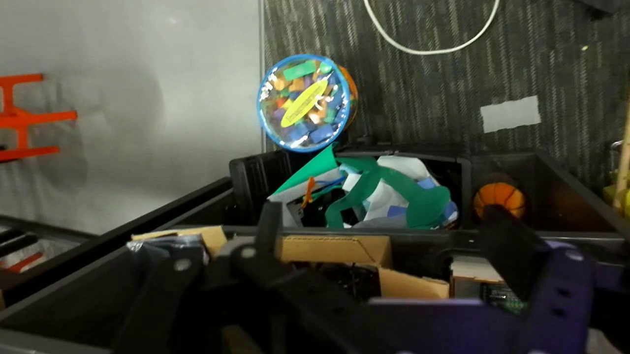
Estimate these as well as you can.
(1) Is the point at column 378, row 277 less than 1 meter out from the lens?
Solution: yes
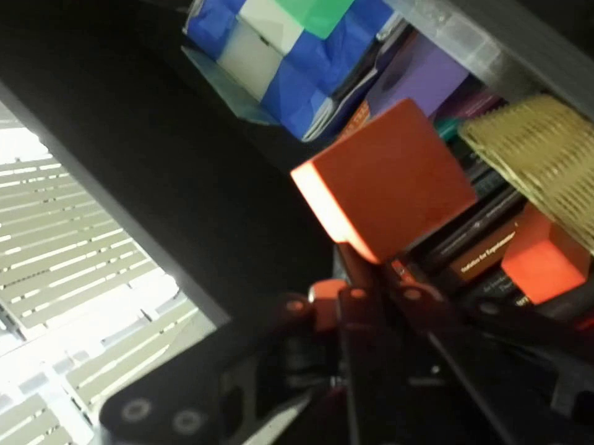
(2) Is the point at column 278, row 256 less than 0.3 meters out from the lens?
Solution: no
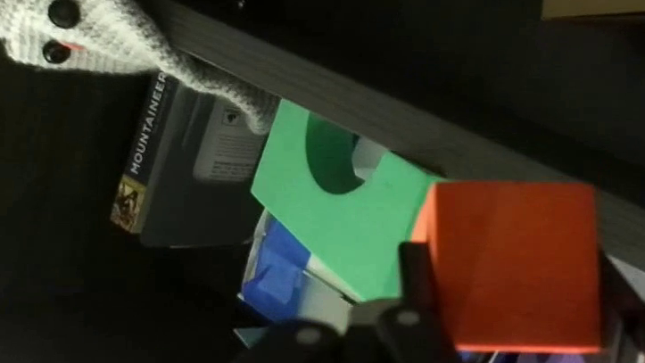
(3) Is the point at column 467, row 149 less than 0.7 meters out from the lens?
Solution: yes
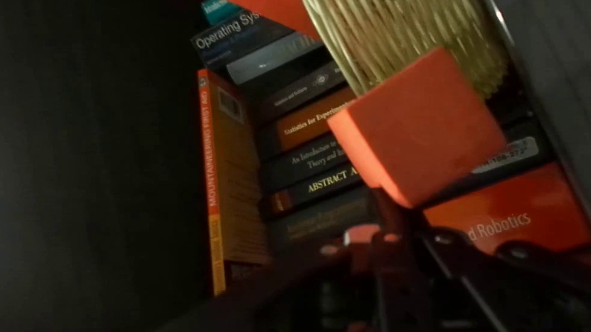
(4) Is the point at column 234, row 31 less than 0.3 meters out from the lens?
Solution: no
